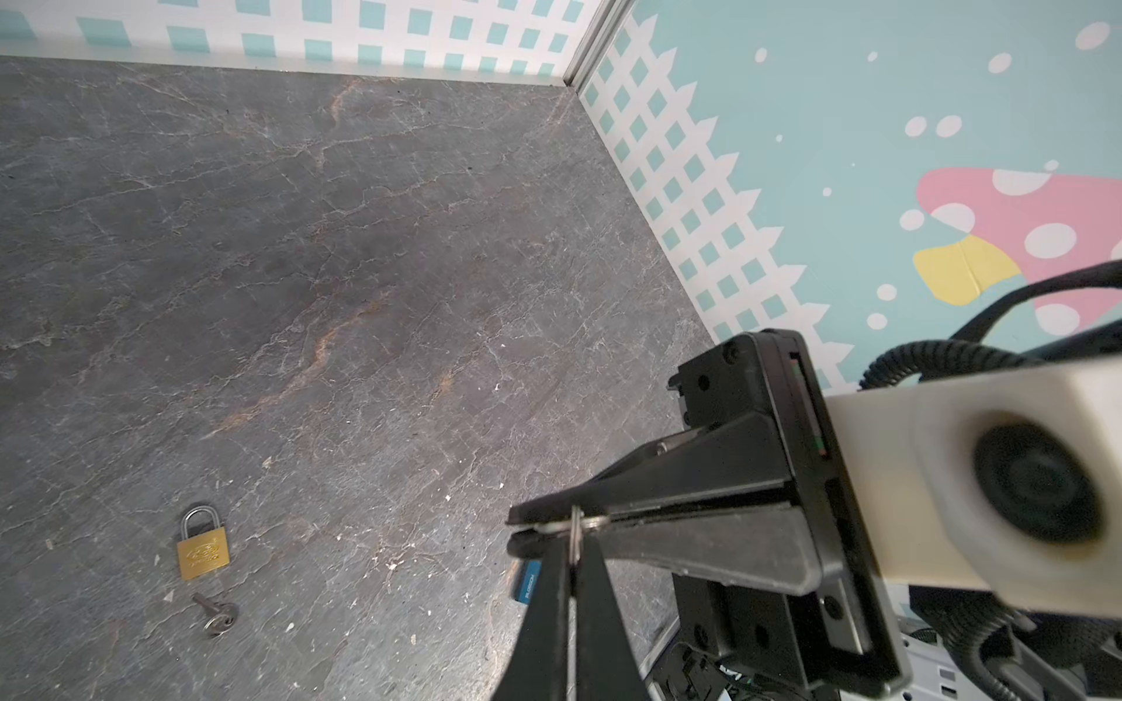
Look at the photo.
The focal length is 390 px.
Longest side of the small brass padlock — how long? Answer: 4.4 cm
Estimate the distance between the camera and the small brass padlock. Answer: 26.8 cm
distance the key @ column 224, row 611 and the small brass padlock @ column 204, row 551 Answer: 4.1 cm
